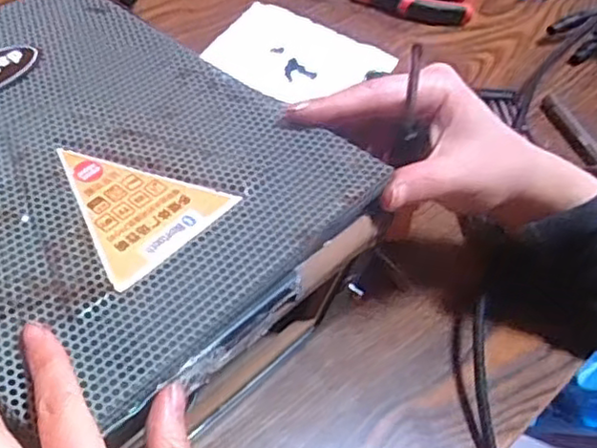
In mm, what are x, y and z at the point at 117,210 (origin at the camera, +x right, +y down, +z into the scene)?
(-77, -6, 269)

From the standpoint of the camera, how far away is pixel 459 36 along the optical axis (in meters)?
0.601

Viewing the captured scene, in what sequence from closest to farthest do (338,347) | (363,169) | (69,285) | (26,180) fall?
1. (69,285)
2. (26,180)
3. (363,169)
4. (338,347)

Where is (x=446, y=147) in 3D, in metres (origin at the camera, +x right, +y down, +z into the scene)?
(0.067, -0.034, 0.342)

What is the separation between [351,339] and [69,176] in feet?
0.614

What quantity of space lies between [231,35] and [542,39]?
0.254 m

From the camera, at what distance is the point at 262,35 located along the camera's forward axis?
55.1 centimetres

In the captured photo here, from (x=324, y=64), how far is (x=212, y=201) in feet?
0.938

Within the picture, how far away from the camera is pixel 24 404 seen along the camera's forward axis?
0.200 m

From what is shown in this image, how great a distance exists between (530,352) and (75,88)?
0.291 metres

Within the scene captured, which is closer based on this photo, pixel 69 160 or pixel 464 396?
pixel 69 160

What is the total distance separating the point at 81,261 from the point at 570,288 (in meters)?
0.269

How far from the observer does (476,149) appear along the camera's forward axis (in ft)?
1.126

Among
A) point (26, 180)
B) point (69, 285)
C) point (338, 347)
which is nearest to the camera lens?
point (69, 285)

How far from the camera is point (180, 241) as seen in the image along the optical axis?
263 millimetres

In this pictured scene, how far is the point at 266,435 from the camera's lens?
32.9cm

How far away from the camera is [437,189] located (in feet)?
1.060

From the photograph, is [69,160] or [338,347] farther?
[338,347]

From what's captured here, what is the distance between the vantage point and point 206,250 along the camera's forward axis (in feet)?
0.860

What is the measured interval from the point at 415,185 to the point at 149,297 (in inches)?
5.24

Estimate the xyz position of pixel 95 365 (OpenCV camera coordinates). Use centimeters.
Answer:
(-7.2, 5.0, 21.8)

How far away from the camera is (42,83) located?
31.3 cm

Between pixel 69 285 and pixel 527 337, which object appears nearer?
pixel 69 285
